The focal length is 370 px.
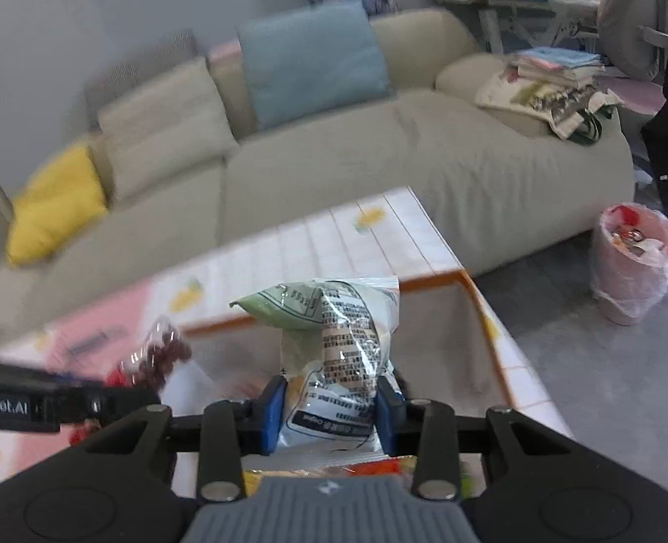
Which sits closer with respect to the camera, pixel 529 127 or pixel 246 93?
pixel 529 127

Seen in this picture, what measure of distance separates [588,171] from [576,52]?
0.366 metres

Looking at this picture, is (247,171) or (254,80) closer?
(247,171)

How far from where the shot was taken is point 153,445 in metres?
0.066

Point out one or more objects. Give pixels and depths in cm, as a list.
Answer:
- puffy green-and-white snack bag [335, 344]: 12.6 cm

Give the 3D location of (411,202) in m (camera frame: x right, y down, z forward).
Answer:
(0.132, -0.117, 0.612)

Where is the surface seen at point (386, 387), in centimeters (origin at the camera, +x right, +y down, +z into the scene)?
(1.7, 3.8, 11.6)

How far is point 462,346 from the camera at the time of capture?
36.1cm

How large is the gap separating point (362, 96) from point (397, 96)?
0.360ft

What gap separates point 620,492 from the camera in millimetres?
42

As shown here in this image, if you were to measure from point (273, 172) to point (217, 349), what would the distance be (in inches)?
22.36

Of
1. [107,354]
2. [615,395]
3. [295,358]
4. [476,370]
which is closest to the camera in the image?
[295,358]

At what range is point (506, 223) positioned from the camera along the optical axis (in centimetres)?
72.5

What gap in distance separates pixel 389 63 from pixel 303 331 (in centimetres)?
125.8

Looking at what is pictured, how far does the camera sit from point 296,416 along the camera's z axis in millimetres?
118

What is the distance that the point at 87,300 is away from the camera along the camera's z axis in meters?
0.696

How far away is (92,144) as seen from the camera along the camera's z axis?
44.12 inches

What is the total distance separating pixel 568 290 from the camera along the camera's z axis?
32.39 inches
